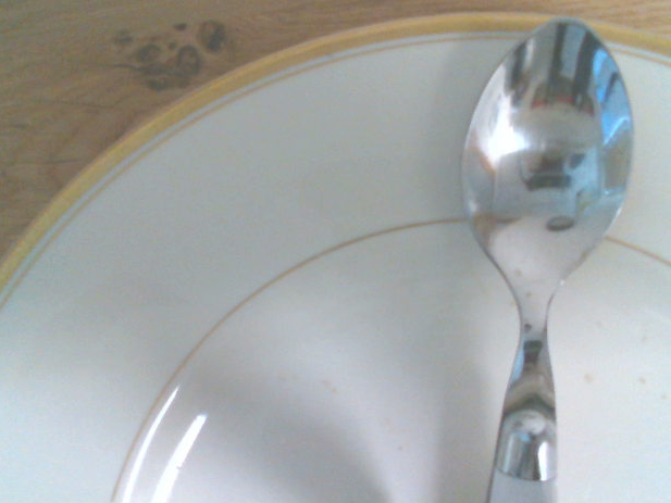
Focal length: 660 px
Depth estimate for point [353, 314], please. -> Roughly 169 mm.
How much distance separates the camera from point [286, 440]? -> It's about 167 mm away.
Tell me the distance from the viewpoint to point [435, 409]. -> 166 mm or so.
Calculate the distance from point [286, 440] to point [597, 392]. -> My estimate is 76 mm.
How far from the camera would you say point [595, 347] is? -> 159 mm or so.
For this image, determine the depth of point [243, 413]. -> It's about 168 mm away.
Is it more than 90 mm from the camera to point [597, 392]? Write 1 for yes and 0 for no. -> 1
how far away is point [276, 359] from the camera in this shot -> It's about 169 mm away.
